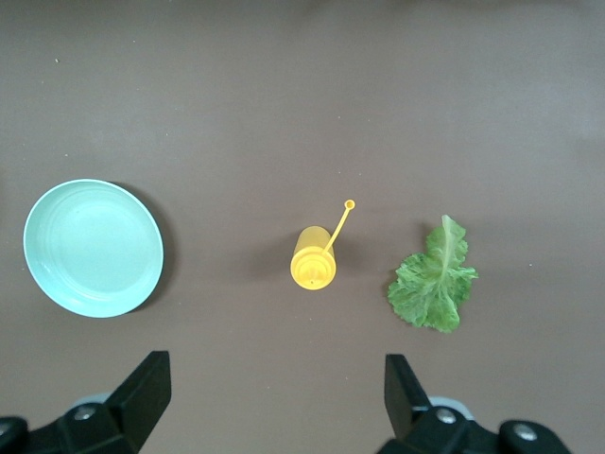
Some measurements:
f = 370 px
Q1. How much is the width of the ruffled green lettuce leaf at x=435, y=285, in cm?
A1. Around 10.3 cm, I'd say.

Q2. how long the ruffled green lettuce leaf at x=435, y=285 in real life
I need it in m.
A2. Estimated 0.157 m.

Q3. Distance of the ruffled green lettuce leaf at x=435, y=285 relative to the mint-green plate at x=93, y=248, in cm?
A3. Best guess: 49.2 cm.

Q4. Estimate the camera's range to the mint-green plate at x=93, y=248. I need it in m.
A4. About 0.528 m from the camera.

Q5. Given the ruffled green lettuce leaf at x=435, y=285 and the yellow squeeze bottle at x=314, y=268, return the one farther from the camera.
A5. It would be the ruffled green lettuce leaf.

